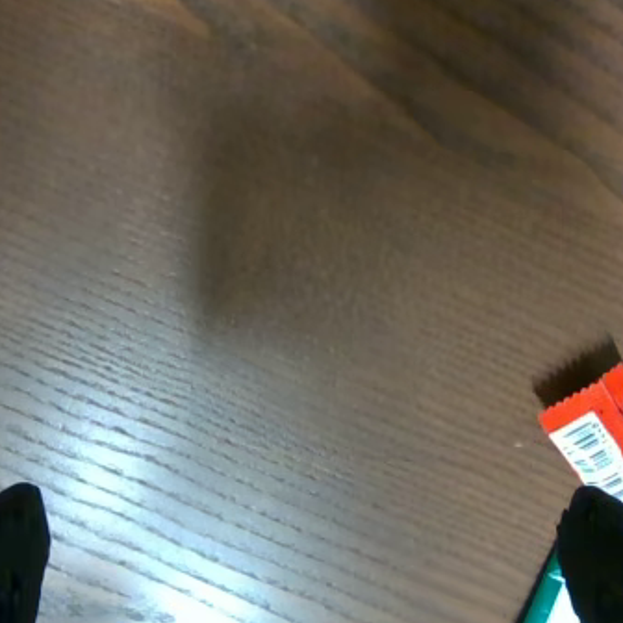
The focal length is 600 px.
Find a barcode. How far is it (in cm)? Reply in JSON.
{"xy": [584, 444], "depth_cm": 19.2}
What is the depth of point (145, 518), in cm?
20.1
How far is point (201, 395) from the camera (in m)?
0.198
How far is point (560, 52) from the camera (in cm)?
19.5
